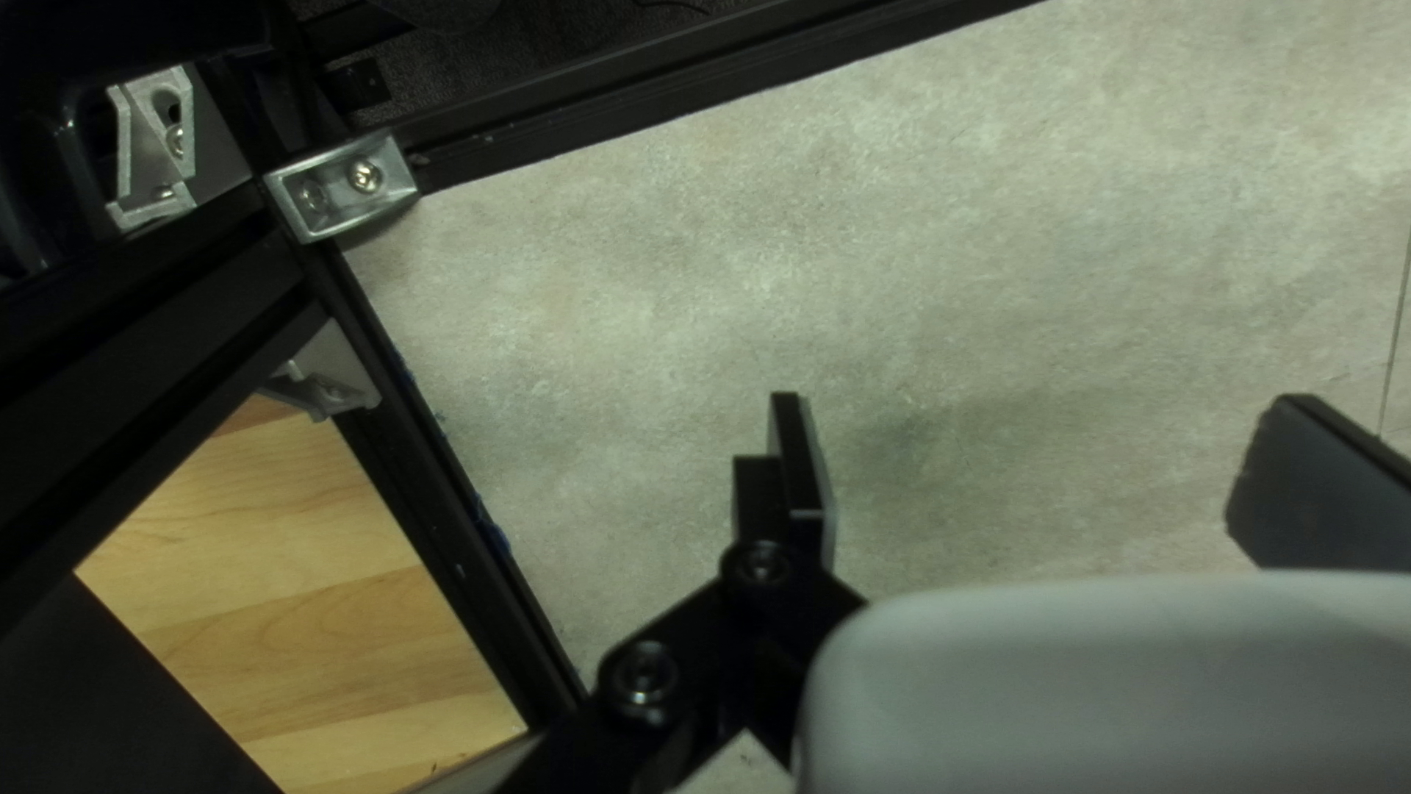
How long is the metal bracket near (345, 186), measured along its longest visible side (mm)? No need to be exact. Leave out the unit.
34
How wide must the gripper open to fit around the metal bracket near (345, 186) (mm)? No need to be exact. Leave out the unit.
20
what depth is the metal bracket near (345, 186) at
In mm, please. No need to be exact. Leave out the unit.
214
